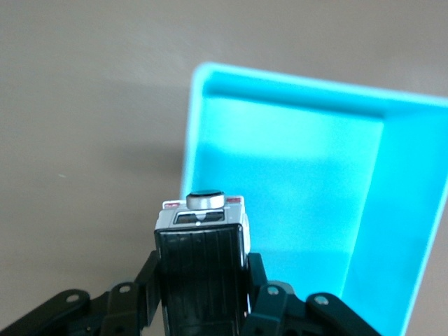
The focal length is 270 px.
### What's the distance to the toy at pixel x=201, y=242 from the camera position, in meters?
0.13m

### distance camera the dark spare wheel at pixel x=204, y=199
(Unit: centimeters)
15cm

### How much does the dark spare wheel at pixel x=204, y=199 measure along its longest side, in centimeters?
2cm

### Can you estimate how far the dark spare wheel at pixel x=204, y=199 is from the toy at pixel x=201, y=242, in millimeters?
26mm

